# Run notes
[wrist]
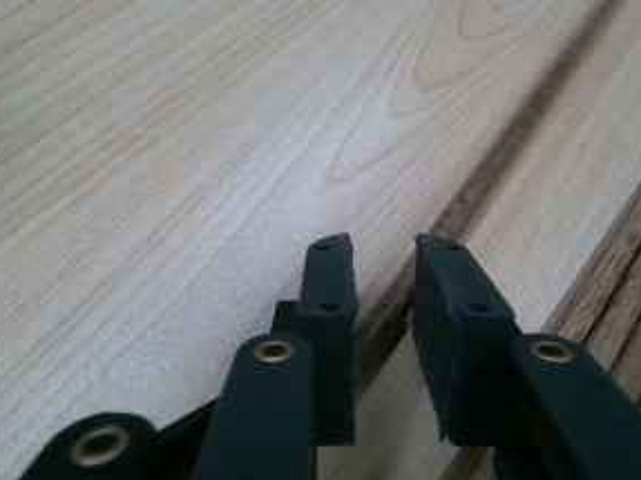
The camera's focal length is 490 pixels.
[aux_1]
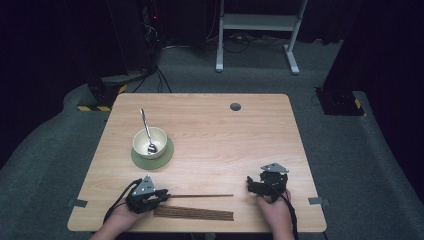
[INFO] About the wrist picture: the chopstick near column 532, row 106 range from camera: 15 centimeters
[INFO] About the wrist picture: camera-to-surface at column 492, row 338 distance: 7 centimeters
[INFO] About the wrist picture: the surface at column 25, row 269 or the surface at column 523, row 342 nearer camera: the surface at column 523, row 342
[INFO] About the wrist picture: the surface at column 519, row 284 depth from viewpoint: 12 centimeters
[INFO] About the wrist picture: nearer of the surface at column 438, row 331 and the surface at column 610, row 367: the surface at column 438, row 331
